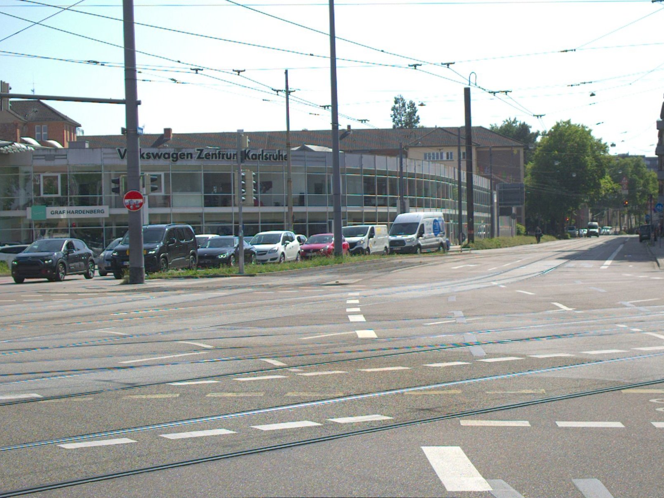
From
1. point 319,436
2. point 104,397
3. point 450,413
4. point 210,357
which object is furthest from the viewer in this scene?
point 210,357

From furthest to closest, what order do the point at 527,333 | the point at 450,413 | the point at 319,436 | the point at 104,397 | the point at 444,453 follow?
the point at 527,333 > the point at 104,397 > the point at 450,413 > the point at 319,436 > the point at 444,453

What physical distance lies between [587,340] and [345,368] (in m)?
4.49

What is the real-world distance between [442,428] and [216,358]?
6.58 metres

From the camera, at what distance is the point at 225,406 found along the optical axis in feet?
38.4

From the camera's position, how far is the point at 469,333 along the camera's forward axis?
1943cm

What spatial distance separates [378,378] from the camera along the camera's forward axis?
13.7 meters

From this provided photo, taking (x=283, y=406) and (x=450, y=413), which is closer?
(x=450, y=413)

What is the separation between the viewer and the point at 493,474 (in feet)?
27.5

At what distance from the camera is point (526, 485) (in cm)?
805

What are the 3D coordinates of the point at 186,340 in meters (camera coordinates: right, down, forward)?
(-1.97, 1.23, 19.21)

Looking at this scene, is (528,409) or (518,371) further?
(518,371)

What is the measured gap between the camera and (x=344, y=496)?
7.75 m

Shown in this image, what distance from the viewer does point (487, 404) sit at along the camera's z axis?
11.5 metres

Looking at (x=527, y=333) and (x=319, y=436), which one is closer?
(x=319, y=436)

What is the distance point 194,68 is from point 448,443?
93.7 feet

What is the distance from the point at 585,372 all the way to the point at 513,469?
18.4 feet

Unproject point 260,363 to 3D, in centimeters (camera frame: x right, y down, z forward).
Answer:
(-77, 123, 1539)

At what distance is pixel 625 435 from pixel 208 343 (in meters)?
9.10

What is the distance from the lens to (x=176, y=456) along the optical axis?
9.05 m

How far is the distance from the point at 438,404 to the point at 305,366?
3701 millimetres

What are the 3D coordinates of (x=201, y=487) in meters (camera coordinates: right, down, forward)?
(-0.73, 1.33, 8.00)

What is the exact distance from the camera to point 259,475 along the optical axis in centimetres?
838
